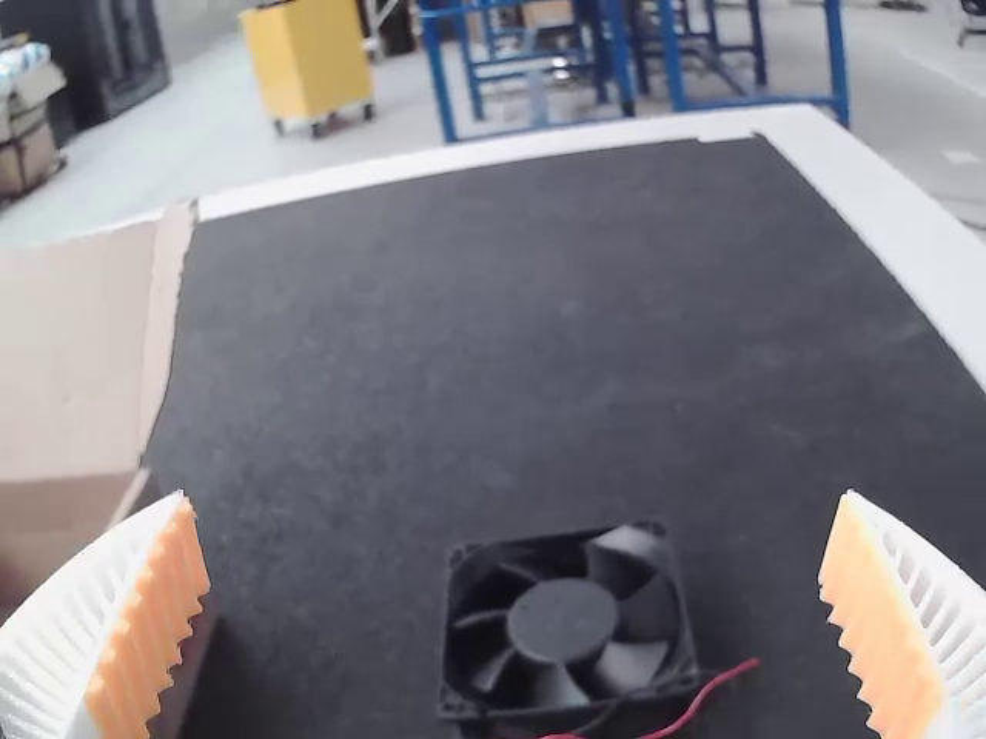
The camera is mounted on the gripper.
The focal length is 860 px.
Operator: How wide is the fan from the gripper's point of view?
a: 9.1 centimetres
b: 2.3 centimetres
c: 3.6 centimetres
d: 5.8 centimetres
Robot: a: 9.1 centimetres
